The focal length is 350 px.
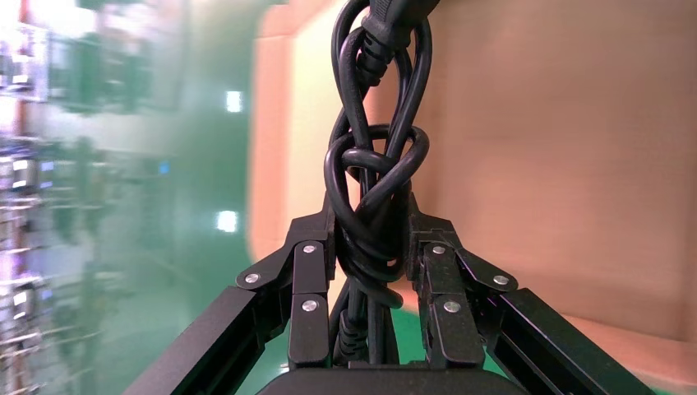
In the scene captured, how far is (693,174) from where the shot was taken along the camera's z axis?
209mm
